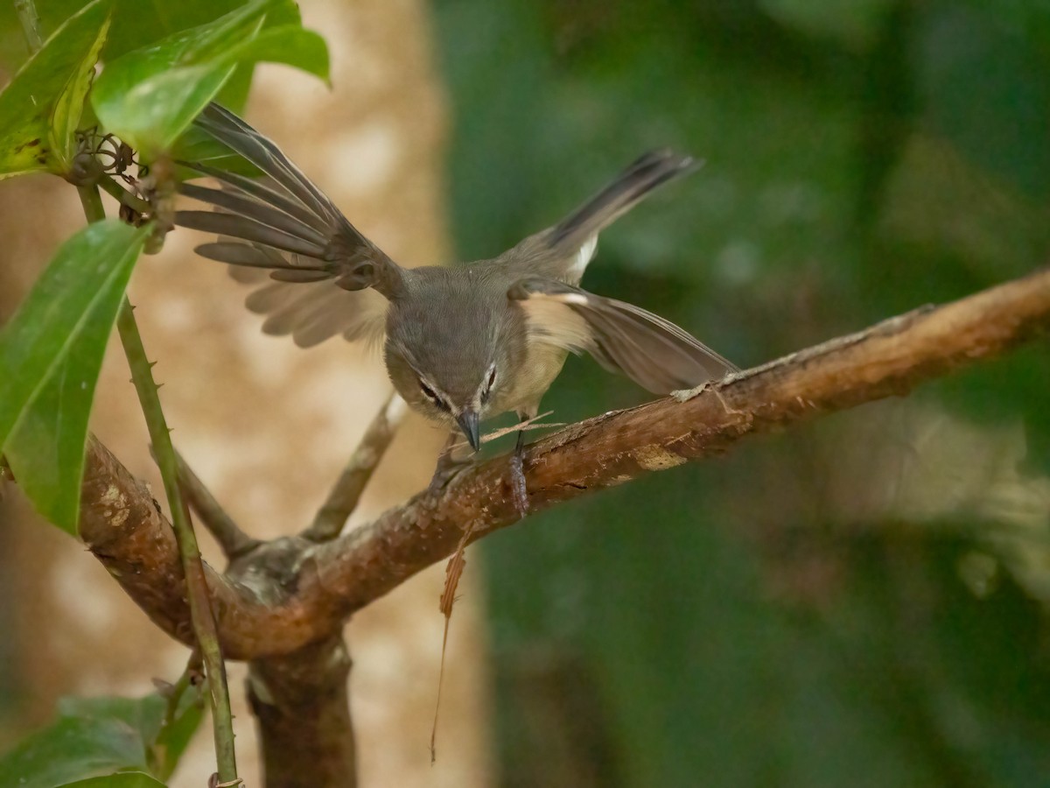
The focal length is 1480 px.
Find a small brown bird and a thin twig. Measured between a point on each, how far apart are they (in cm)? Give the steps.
Small brown bird: at (431, 306), depth ≈ 35.7 cm
Thin twig: at (357, 473), depth ≈ 34.8 cm
Gap in the image plane ≈ 4.3 cm
Depth gap = 35.7 - 34.8 = 0.9 cm
Total distance = √(gap in the image plane² + depth gap²) = √(4.3² + 0.9²) = 4.4 cm
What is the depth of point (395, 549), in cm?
31.5
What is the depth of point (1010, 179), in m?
0.383
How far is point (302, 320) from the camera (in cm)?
39.3
